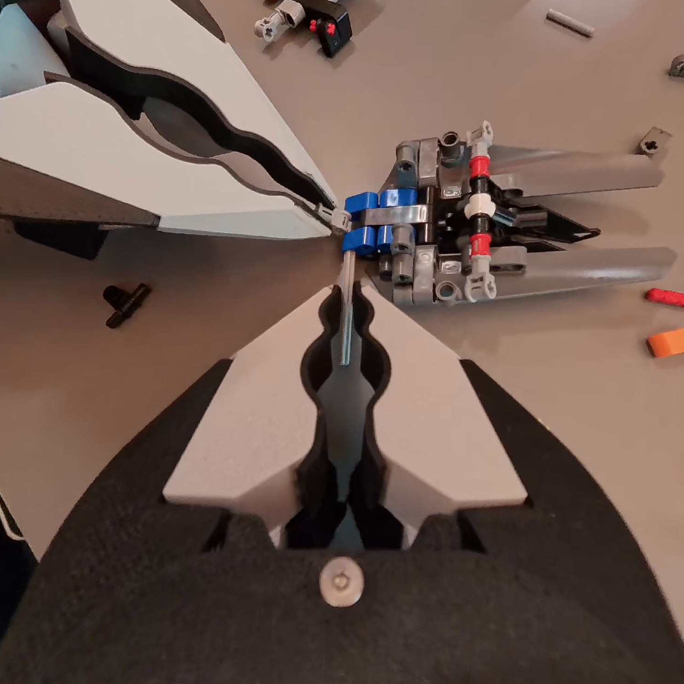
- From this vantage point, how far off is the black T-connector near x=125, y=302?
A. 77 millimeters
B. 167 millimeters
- B. 167 millimeters
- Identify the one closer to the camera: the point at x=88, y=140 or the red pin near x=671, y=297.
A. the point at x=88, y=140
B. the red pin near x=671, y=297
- A. the point at x=88, y=140
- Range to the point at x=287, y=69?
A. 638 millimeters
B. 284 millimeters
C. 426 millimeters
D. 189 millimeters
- D. 189 millimeters
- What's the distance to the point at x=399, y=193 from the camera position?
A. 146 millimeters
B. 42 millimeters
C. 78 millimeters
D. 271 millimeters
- A. 146 millimeters
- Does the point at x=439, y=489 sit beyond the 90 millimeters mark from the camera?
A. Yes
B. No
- B. No
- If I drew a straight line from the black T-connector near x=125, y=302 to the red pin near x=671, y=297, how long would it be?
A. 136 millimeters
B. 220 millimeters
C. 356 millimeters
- B. 220 millimeters
